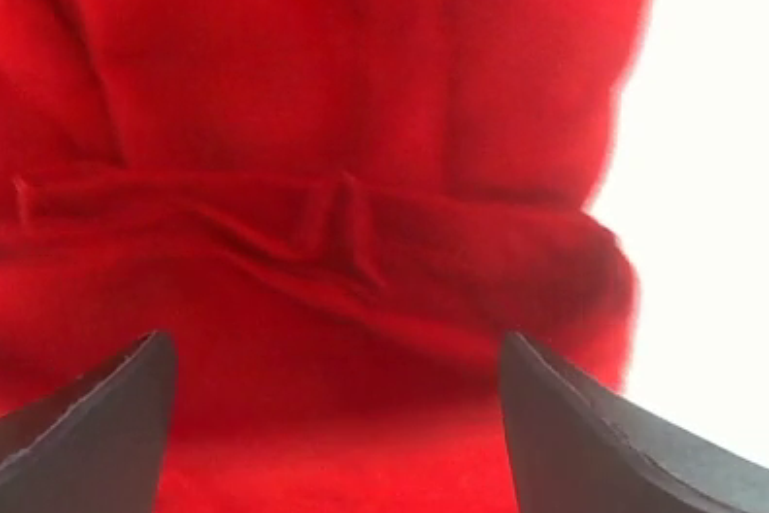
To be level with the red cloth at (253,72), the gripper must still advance 60 mm.
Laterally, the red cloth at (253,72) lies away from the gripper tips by 17 mm to the left.
